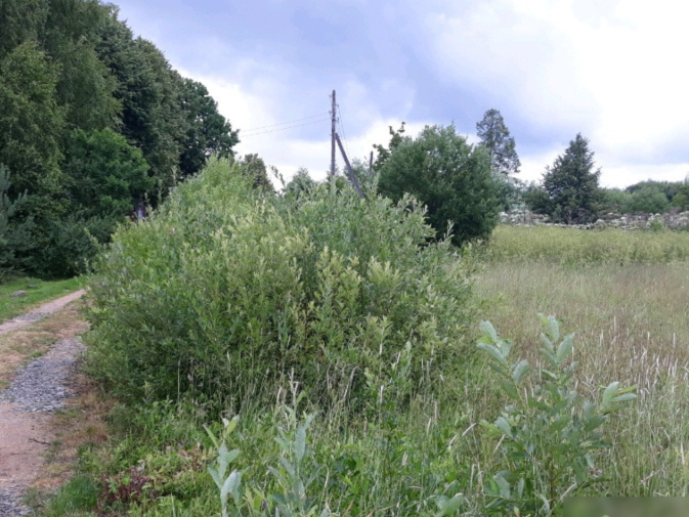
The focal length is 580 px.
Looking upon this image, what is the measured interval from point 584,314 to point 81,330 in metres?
8.53

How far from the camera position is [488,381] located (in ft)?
14.6

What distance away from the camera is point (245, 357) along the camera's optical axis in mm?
4387

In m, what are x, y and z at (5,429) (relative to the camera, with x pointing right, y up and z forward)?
(-3.03, -1.53, 5.30)

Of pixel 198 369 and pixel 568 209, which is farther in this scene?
pixel 568 209

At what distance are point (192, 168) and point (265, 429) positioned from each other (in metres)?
44.1

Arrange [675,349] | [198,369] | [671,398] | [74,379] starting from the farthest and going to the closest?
[74,379], [675,349], [198,369], [671,398]

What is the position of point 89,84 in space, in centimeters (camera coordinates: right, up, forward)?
(-1073, 732, 2538)

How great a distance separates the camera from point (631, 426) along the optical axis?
3085 millimetres

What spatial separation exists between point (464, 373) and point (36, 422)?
3.97 m

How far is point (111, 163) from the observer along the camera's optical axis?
24.0 m

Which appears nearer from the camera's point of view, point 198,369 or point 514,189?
point 198,369

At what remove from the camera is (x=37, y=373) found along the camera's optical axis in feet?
24.2

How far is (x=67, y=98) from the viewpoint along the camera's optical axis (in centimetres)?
2498

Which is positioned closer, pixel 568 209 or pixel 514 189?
pixel 568 209

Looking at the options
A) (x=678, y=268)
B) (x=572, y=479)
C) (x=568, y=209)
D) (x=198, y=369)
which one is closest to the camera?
(x=572, y=479)

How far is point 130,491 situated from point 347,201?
328 cm

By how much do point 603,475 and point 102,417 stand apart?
4523 millimetres

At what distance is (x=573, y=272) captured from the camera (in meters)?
12.4

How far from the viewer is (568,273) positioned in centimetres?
1234

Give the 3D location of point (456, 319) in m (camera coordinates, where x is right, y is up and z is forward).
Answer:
(0.93, -0.51, 4.82)

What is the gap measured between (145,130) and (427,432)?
1368 inches

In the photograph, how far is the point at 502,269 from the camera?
12.7 metres
